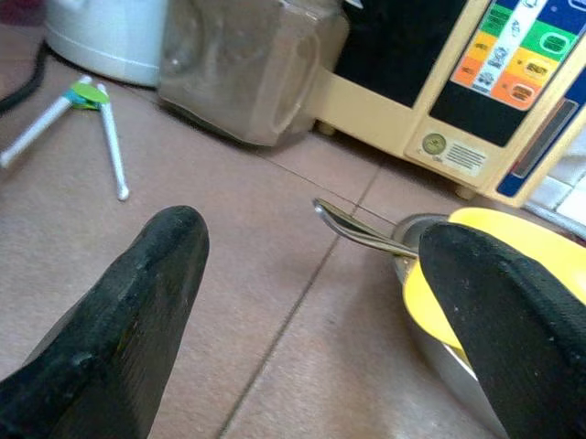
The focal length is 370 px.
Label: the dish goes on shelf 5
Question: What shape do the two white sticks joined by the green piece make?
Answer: An open V shape

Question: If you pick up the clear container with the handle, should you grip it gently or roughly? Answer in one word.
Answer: Gently

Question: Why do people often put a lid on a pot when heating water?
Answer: A lid keeps the heat in, so the water boils faster.

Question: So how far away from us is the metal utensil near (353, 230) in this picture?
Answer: 152 mm

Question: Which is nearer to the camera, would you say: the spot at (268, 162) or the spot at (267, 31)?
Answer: The spot at (267, 31)

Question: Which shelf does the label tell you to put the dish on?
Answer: The dish should go on shelf 5.

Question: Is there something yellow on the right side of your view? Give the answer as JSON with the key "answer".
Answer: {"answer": "yes"}

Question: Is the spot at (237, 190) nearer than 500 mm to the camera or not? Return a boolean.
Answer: True

